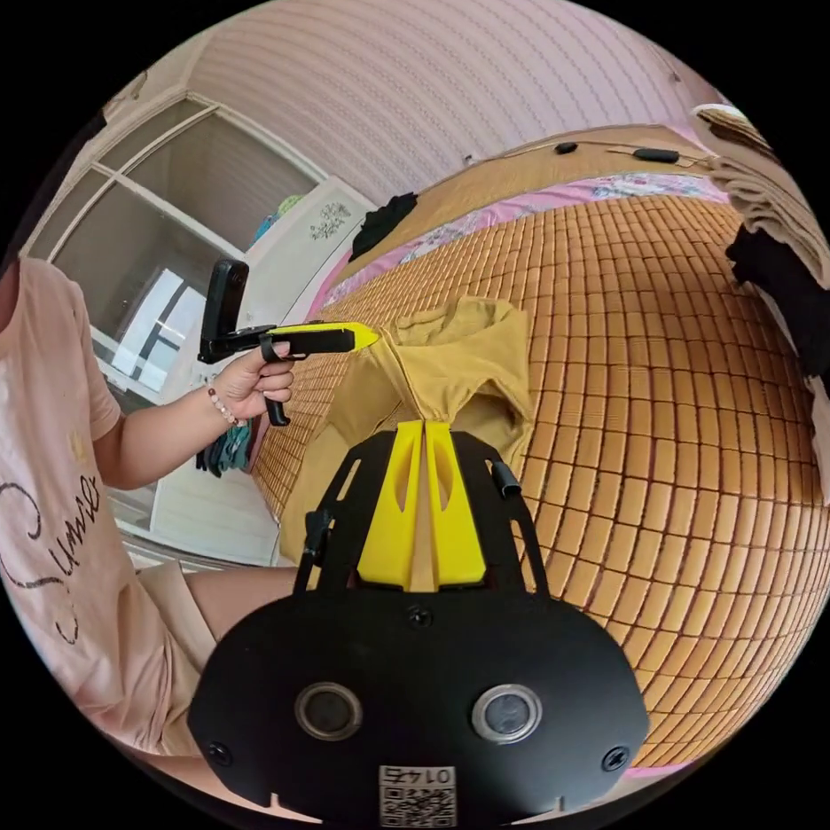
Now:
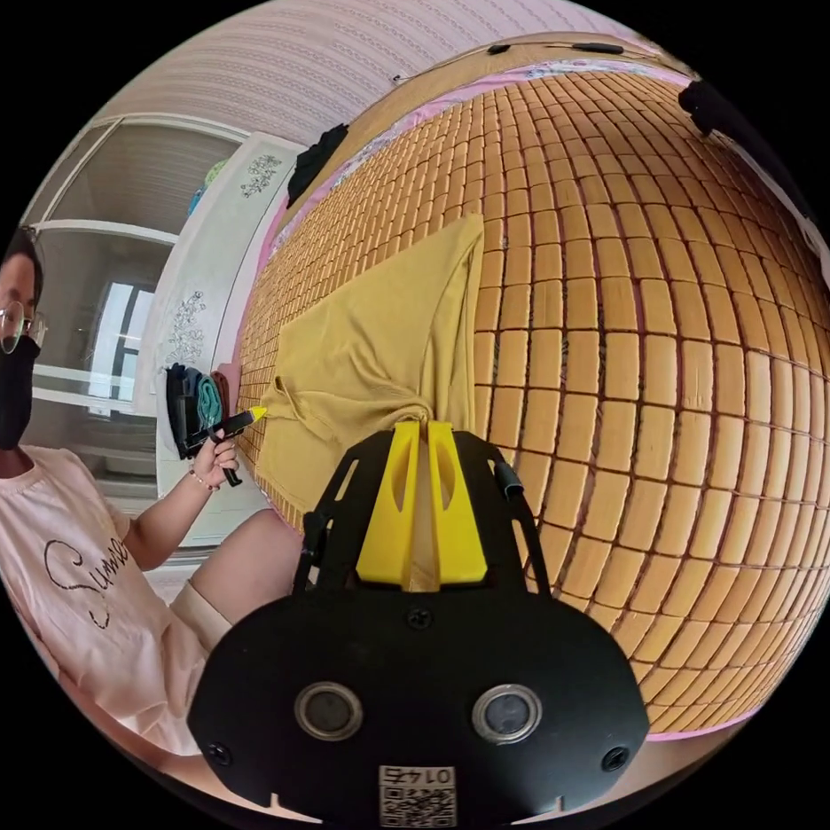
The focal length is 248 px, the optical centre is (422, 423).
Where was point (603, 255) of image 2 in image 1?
[633, 415]
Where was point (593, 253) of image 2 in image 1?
[627, 411]
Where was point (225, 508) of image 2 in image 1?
[219, 525]
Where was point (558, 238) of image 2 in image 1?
[603, 393]
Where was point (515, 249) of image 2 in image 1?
[570, 395]
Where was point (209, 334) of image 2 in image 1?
hidden
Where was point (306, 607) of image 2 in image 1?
on the gripper
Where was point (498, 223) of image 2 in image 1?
[560, 366]
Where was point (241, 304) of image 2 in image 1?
hidden
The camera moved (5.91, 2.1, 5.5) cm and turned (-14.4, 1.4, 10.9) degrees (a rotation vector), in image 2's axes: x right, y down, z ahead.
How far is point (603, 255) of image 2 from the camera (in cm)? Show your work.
Same point in image 1: (633, 415)
Lens distortion: too large to triangulate
Depth ≈ 11.1 cm
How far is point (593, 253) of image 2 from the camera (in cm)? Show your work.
Same point in image 1: (627, 411)
Lens distortion: too large to triangulate
Depth ≈ 11.5 cm
